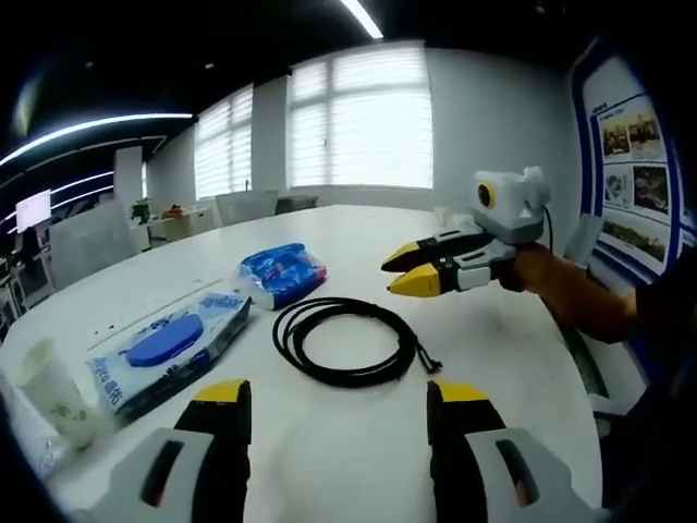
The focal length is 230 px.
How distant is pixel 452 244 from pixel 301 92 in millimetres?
2981

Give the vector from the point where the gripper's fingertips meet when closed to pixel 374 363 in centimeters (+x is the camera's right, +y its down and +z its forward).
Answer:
(2.9, 3.0, 8.0)

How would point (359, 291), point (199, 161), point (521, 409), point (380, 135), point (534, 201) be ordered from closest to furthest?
point (521, 409) → point (534, 201) → point (359, 291) → point (380, 135) → point (199, 161)

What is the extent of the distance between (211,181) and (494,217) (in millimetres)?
4236

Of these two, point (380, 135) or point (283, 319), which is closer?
point (283, 319)

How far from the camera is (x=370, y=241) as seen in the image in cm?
63.7

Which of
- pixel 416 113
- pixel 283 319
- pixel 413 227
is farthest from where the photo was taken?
pixel 416 113

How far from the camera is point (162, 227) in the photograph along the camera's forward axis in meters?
2.274

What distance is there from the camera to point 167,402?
0.133m

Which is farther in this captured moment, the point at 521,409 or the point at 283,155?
the point at 283,155

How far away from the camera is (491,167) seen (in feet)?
5.323

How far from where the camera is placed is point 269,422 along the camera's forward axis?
140mm

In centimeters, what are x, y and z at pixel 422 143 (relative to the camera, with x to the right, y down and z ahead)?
(72.9, -127.6, 184.8)

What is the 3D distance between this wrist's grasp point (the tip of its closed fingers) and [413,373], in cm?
9.8

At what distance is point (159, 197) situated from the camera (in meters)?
4.044

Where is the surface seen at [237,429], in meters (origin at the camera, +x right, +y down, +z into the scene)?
(-0.042, 0.059, 0.068)

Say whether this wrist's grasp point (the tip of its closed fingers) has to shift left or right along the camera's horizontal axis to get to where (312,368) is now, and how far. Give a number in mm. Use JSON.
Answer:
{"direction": "left", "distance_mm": 26}

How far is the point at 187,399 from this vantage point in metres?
0.144

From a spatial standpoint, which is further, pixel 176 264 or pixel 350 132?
pixel 350 132

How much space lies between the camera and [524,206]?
16.1 centimetres

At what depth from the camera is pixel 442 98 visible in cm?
156.0

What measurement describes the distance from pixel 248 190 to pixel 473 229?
129.60 inches

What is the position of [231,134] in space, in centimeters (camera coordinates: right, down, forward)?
(-177.7, -221.7, 276.3)

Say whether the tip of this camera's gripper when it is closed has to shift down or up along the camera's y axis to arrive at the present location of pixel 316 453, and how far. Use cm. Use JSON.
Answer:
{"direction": "down", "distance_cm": 6.6}

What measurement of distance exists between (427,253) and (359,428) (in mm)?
185

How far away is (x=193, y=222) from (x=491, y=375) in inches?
130.97

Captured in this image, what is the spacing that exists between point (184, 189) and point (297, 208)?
323.4 centimetres
